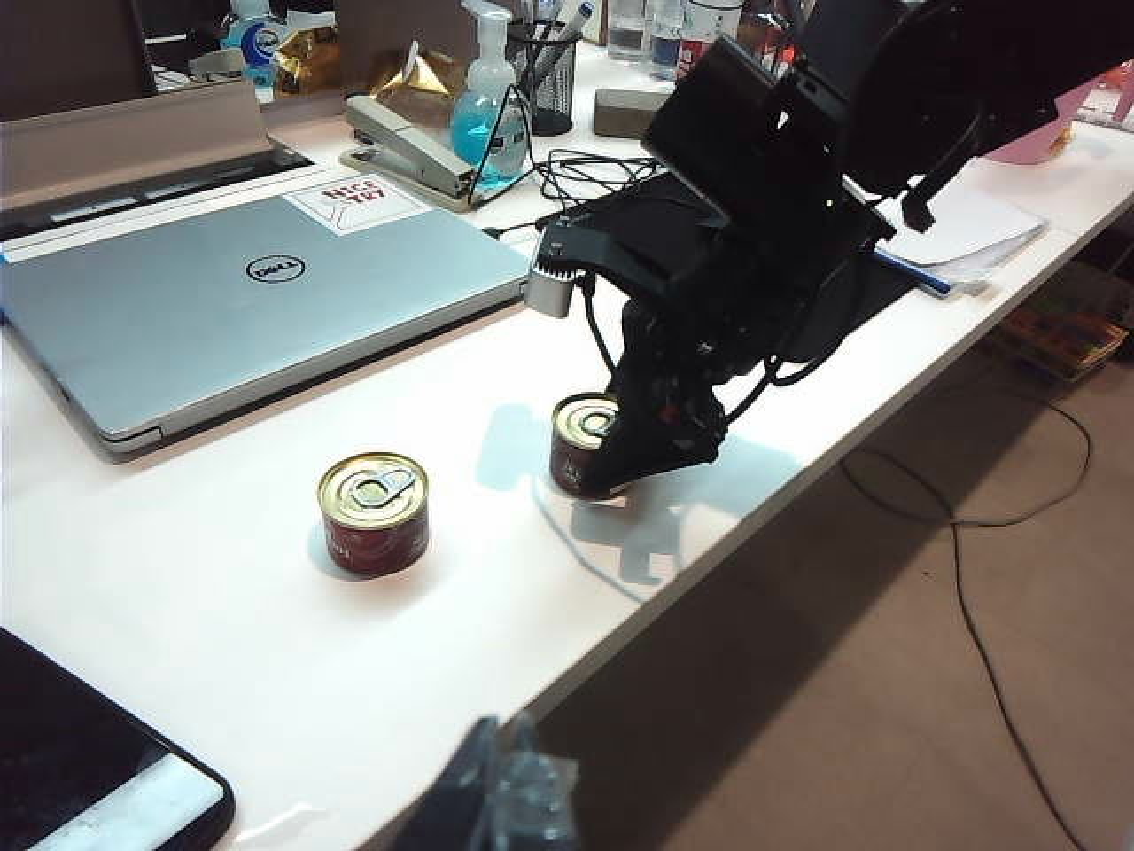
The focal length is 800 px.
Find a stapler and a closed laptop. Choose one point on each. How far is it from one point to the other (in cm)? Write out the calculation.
Stapler: pixel (413, 142), depth ≈ 74.0 cm
Closed laptop: pixel (247, 293), depth ≈ 55.8 cm
Offset across the image ≈ 18.5 cm
Depth offset = 74.0 - 55.8 = 18.2 cm
Straight-line distance = √(offset across the image² + depth offset²) = √(18.5² + 18.2²) = 26.0 cm
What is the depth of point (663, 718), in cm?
125.7
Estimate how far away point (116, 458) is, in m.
0.454
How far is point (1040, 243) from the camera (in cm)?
78.7
